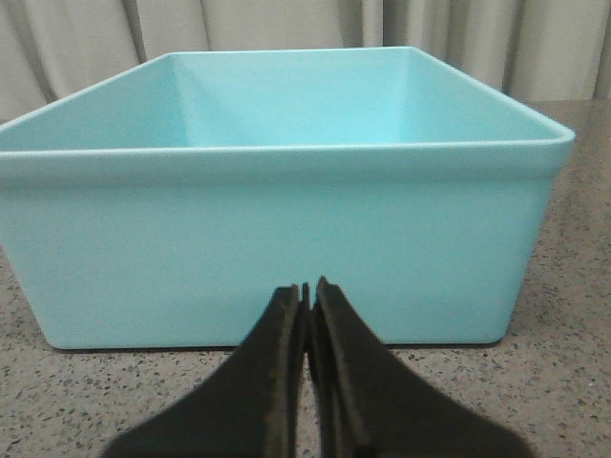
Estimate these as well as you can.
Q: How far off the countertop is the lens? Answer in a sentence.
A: The lens's height over the countertop is 6.2 inches.
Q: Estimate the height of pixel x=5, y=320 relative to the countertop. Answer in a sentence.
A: Relative to the countertop, the height of pixel x=5, y=320 is 0.0 inches.
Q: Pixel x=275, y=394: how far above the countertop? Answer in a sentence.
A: Relative to the countertop, the height of pixel x=275, y=394 is 4.0 inches.
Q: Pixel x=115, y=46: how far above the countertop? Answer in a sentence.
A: Measured up from the countertop, pixel x=115, y=46 is at 3.6 inches.
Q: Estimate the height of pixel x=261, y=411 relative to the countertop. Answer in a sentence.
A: Measured up from the countertop, pixel x=261, y=411 is at 4.1 inches.
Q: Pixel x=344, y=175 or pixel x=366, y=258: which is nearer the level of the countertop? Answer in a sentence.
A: Of pixel x=344, y=175 and pixel x=366, y=258, pixel x=366, y=258 is lower.
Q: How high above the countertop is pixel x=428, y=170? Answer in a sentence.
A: Relative to the countertop, the height of pixel x=428, y=170 is 3.7 inches.
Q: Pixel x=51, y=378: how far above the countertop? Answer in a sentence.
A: Relative to the countertop, the height of pixel x=51, y=378 is 0.0 inches.
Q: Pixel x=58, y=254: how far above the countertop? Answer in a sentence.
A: Relative to the countertop, the height of pixel x=58, y=254 is 2.3 inches.
